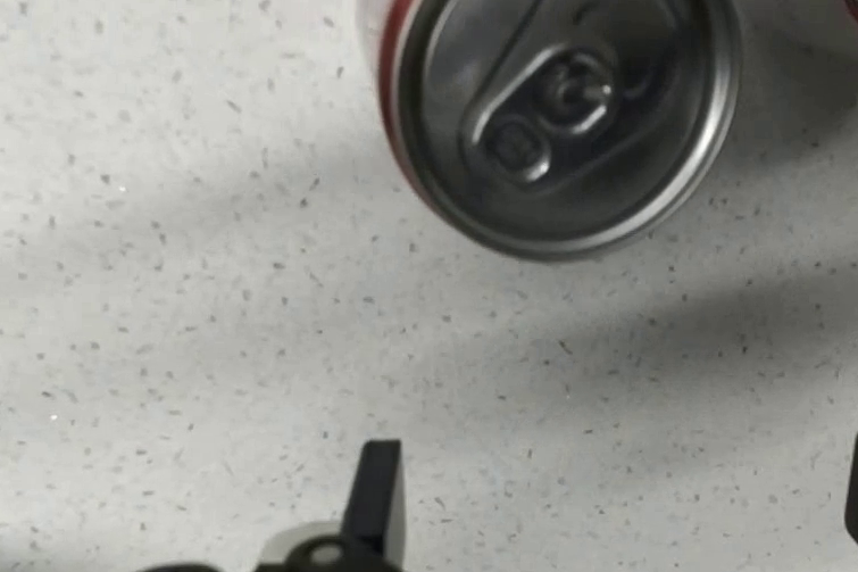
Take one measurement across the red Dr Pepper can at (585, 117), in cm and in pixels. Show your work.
True size ≈ 5.5 cm
Edges: (382, 117), (731, 117)
Apparent size = 731 - 382 = 349 px
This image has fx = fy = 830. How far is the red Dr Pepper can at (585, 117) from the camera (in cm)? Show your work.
Distance from the camera = focal length * true size / apparent size = 830 * 5.5 / 349 = 13.1 cm
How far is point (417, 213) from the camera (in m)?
0.238
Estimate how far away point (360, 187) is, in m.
0.232
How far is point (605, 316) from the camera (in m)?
0.264
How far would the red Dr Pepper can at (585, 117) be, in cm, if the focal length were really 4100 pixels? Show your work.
Distance from the camera = focal length * true size / apparent size = 4100 * 5.5 / 349 = 64.6 cm
